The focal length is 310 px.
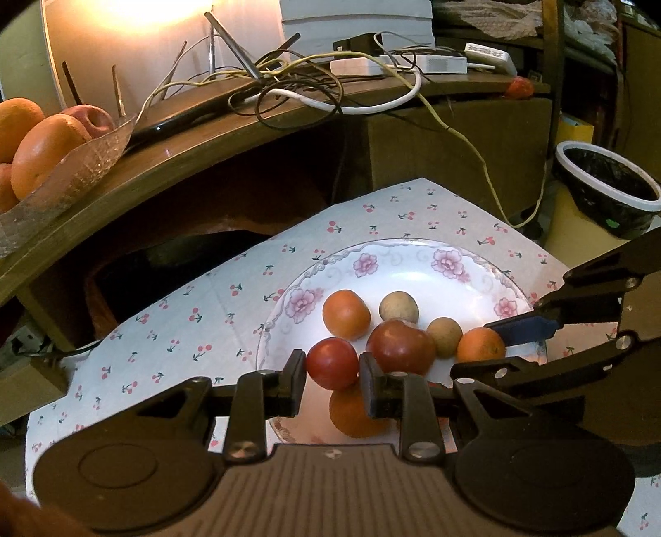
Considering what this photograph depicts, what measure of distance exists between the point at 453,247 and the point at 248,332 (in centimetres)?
17.3

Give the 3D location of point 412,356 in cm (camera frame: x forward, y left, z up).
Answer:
(16.3, -4.4, -3.9)

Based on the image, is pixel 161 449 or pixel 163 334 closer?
pixel 161 449

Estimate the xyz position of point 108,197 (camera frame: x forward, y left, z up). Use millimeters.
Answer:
(188, 176, 70)

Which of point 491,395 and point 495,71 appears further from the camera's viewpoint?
point 495,71

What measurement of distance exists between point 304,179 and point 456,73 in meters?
0.330

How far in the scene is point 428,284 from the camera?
0.228 m

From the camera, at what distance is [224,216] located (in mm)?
308

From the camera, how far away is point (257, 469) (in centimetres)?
5.3

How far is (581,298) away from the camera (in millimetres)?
117

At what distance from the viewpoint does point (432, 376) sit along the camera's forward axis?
183 millimetres

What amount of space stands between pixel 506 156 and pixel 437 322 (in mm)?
383

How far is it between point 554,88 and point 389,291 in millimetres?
583

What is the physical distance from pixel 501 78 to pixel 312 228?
0.428m

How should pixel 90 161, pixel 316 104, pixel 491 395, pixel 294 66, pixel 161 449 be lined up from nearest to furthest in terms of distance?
pixel 161 449 < pixel 491 395 < pixel 90 161 < pixel 316 104 < pixel 294 66

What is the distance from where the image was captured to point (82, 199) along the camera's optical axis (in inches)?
7.56

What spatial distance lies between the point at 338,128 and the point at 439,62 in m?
0.257

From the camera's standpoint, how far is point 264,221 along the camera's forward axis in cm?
33.6

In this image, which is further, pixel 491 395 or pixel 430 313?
pixel 430 313

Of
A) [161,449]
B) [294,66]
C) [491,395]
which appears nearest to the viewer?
[161,449]

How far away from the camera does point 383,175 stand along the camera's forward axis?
342 mm

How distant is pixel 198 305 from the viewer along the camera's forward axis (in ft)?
0.877

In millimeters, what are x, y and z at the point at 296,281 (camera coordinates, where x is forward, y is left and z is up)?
(221, 26, 4)
